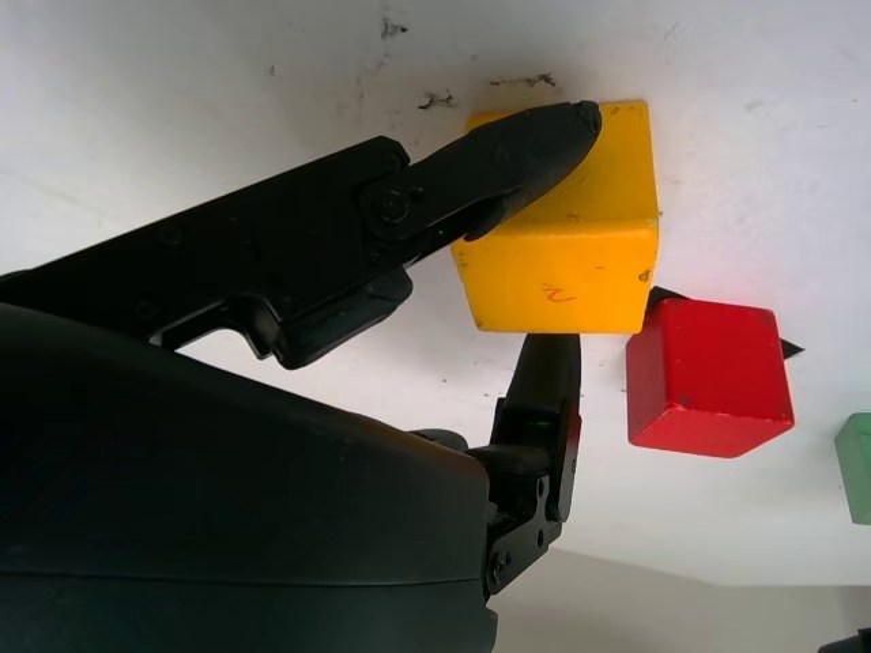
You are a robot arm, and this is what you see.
* **the red block at (705,374) width, estimated:** 60mm.
* **farther from viewpoint the red block at (705,374) vs the yellow block at (566,265):** The red block.
* **line length the red block at (705,374) to the yellow block at (566,265):** 99mm.
